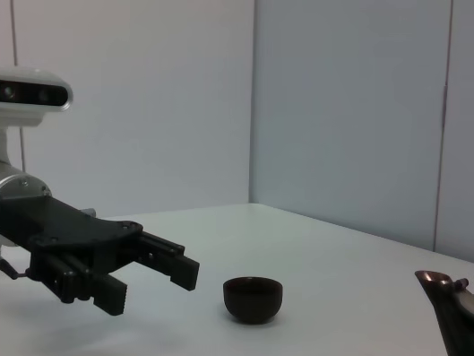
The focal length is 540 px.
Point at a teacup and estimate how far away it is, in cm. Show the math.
Position in the image: (252, 299)
Endpoints: (224, 300), (281, 300)
Size in pixels = 281 - 224 = 57 px
Actual size ≈ 4.8 cm
Depth = focal length × actual size / size in pixels = 540 × 4.8 / 57 = 45.5 cm
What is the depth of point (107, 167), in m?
0.85
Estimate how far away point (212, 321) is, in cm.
46.0
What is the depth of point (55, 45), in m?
0.77
